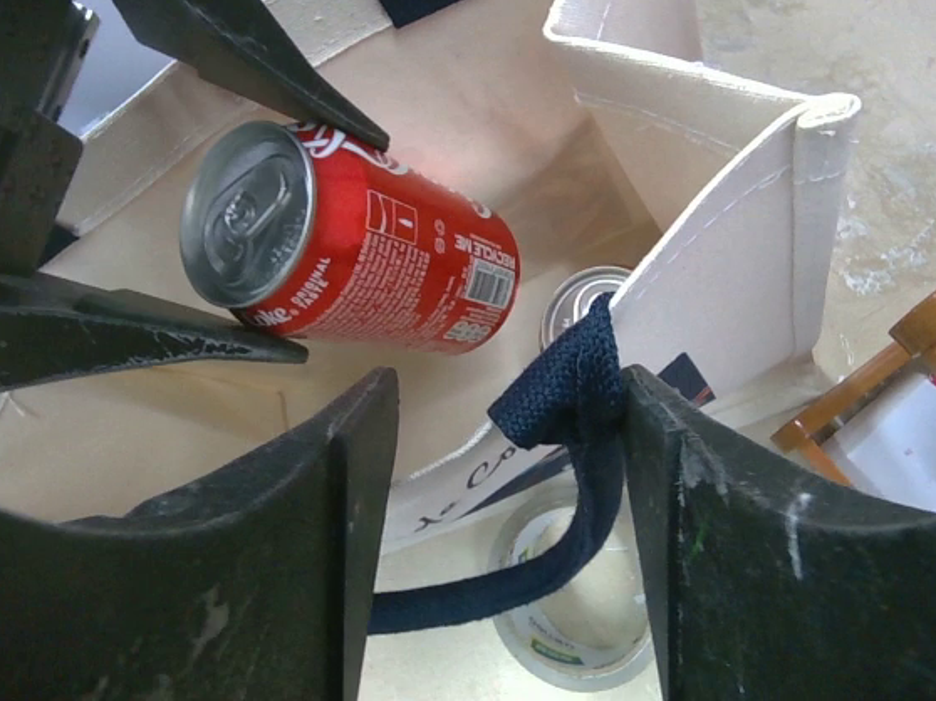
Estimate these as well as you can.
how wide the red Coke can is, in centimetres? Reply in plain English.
A gripper closing on the red Coke can needs an opening of about 5.9 cm.

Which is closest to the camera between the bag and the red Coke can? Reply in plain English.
Looking at the bag and the red Coke can, what sits nearer the lens is the bag.

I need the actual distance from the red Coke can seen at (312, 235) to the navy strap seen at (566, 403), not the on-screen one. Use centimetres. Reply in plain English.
The distance of the red Coke can seen at (312, 235) from the navy strap seen at (566, 403) is about 8.6 cm.

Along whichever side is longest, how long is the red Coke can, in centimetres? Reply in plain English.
Judging from the image, the red Coke can is about 11.4 cm long.

